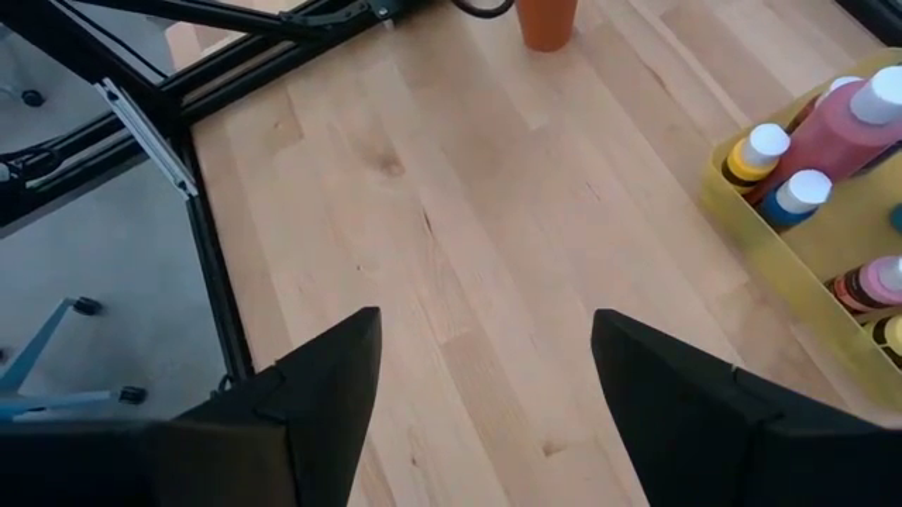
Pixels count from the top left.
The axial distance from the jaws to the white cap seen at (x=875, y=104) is 19.6 centimetres.
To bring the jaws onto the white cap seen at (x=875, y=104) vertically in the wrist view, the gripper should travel 4.1 centimetres up.
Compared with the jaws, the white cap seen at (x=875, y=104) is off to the right.
